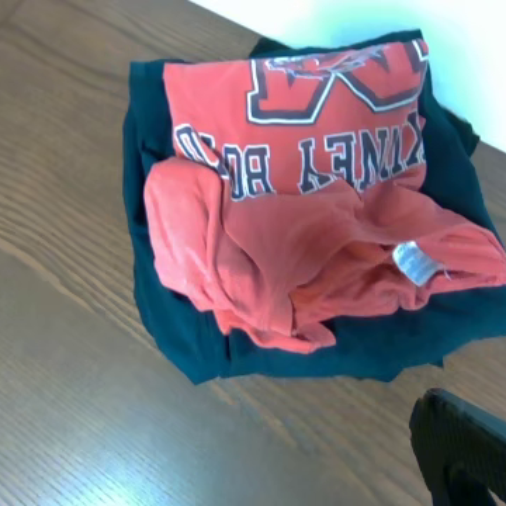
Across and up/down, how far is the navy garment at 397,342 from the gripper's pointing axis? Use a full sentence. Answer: The gripper should go 13.9 cm to the right and 12.4 cm down.
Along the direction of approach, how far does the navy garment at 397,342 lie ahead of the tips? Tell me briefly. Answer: Looks like 18.9 cm.
